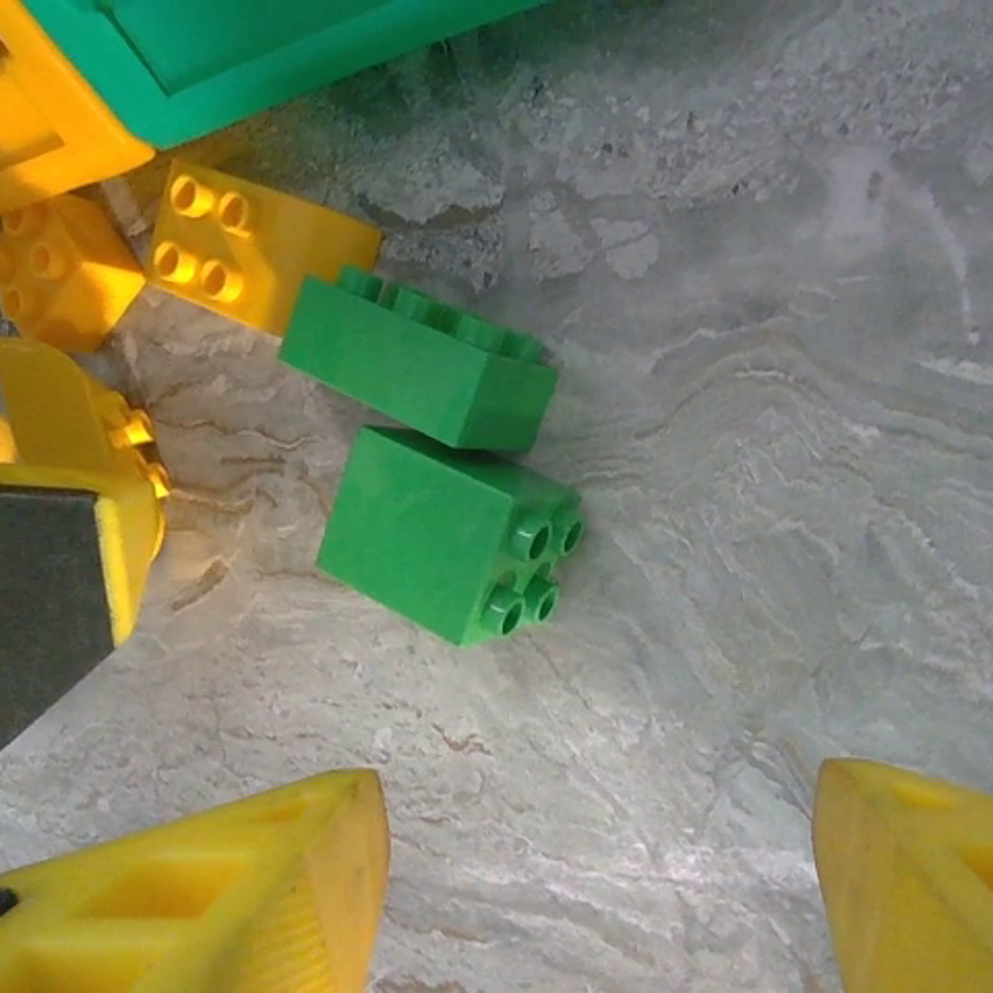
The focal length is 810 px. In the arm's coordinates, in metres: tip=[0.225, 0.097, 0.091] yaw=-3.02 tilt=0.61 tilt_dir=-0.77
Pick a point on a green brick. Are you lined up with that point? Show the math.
Green brick: pixel (449, 536)
Going straight down, the gripper lands at: (752, 674)
Offset right in the picture: about -0.050 m
Offset up in the picture: about 0.030 m
Picture right, in the arm's axes = (cos(yaw), sin(yaw)) = (cos(-3.02), sin(-3.02)) = (-0.993, -0.121)
Picture up, in the arm's axes = (-sin(yaw), cos(yaw)) = (0.121, -0.993)
Move = offset right * picture right + offset up * picture up = -0.050 * (-0.993, -0.121) + 0.030 * (0.121, -0.993) = (0.053, -0.024) m
Goal = tip + move = (0.225, 0.097) + (0.053, -0.024) = (0.278, 0.073) m
Distance to move = sqrt(0.053^2 + (-0.024)^2) = 0.058 m
Lined up (within 0.02 m)? 0.058 >= 0.02, so no
